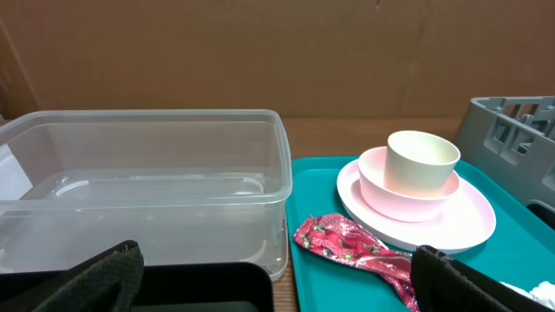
forward distance from the fingertips along the gripper's pointing direction to the pale pink dish located at (x=408, y=208)	188 millimetres
approach-axis distance from the gripper tips to the red wrapper	157 millimetres
distance, fingertips to the cup located at (x=428, y=172)	255 millimetres
the red wrapper horizontal side vs hand	right
